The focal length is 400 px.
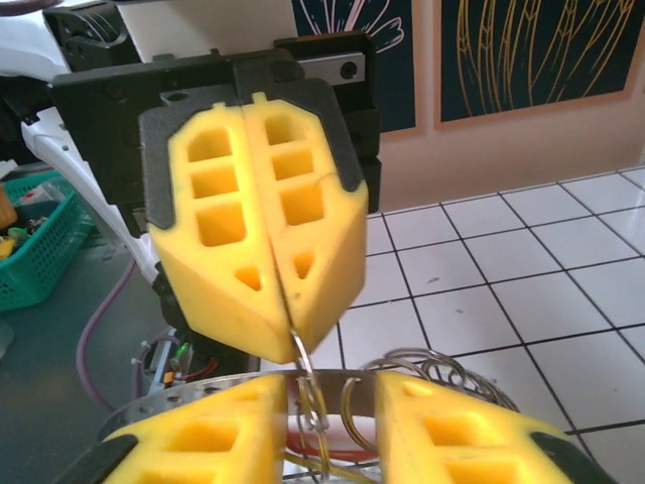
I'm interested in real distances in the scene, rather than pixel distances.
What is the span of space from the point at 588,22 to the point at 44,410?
921mm

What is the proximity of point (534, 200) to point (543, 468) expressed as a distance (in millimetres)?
674

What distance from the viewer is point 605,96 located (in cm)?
66.5

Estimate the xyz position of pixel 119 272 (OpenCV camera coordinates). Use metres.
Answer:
(-0.345, 0.045, 0.674)

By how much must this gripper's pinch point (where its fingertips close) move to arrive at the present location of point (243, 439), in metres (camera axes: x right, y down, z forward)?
(-0.015, -0.004, -0.030)

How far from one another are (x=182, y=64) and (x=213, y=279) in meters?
0.071

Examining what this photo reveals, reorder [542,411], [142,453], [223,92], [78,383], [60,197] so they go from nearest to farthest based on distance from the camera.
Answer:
[142,453] → [223,92] → [542,411] → [78,383] → [60,197]

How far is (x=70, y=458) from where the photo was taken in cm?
41.8

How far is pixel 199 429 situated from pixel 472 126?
28.03 inches

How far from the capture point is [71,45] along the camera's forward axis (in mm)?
229

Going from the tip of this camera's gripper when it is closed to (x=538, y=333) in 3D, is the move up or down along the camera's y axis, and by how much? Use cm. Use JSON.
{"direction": "down", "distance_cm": 6.3}

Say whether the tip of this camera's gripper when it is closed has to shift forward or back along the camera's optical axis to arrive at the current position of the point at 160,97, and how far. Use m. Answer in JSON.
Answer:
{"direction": "forward", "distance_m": 0.023}

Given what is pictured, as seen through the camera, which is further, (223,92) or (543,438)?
(223,92)

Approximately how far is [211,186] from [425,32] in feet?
2.012

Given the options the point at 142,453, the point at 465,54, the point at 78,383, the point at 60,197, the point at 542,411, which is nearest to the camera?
the point at 142,453

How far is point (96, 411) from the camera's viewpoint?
0.460 meters

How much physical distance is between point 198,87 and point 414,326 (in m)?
0.419

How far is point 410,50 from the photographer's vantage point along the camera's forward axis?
1.996ft

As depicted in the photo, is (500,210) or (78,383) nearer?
(78,383)

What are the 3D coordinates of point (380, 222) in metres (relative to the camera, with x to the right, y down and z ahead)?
(0.097, -0.040, 0.666)

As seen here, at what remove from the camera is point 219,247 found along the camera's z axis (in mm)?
85

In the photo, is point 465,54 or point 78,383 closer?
point 78,383

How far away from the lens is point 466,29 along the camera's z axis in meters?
0.596

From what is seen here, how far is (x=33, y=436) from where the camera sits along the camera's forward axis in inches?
17.64

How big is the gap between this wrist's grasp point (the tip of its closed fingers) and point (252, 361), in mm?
403

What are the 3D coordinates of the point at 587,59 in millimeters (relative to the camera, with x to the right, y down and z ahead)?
(424, -298, 631)

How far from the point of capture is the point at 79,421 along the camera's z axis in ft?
1.486
